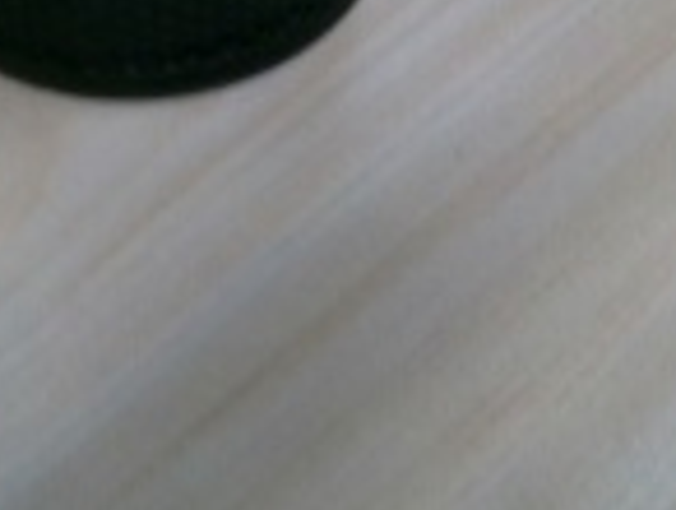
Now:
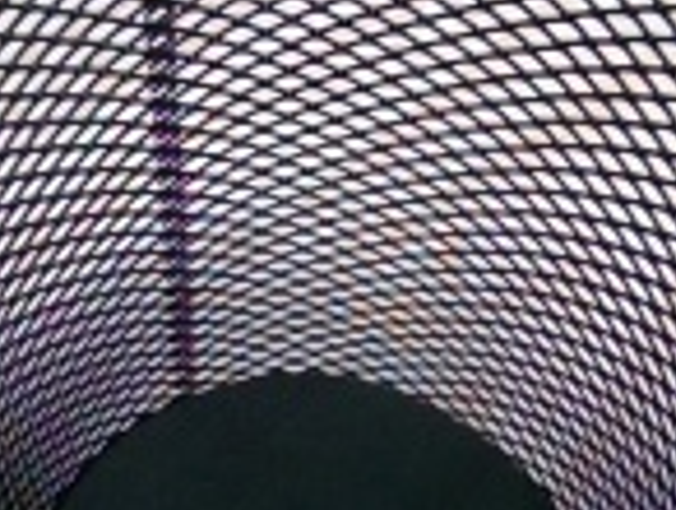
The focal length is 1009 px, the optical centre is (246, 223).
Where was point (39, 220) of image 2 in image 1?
out of view
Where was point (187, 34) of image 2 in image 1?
out of view
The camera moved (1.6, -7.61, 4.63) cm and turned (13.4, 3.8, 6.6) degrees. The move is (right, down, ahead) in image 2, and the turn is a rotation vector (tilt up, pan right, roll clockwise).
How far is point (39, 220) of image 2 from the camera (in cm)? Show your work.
Match in image 1: out of view, so can't triangulate
Depth by eye ≈ 12.0 cm
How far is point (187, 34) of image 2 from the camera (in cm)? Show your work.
Match in image 1: out of view, so can't triangulate
Depth by eye ≈ 12.1 cm
